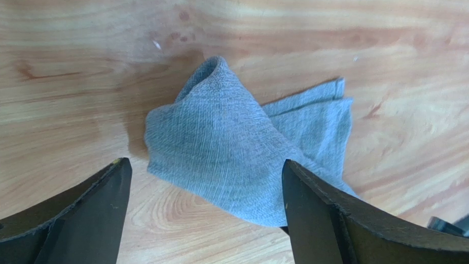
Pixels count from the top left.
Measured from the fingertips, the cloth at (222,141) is 0.9 in away.
